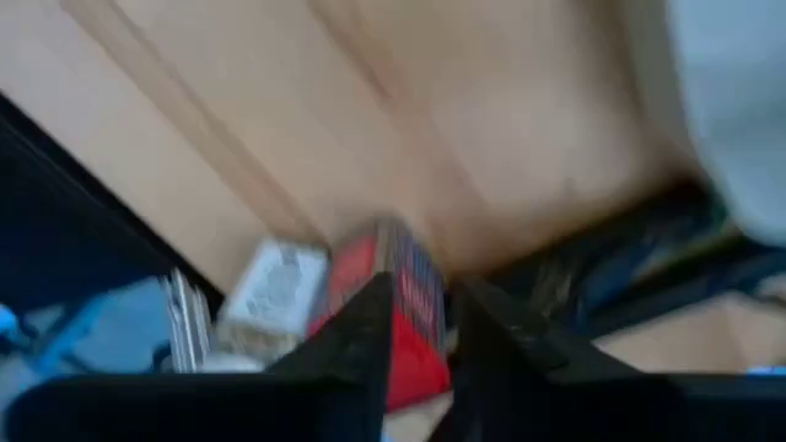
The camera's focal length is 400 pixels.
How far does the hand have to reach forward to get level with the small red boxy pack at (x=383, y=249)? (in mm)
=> 98 mm.
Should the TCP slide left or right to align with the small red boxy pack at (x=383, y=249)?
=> Left.
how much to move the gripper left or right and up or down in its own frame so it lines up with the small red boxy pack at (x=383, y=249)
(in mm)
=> 15 mm left, 35 mm down.
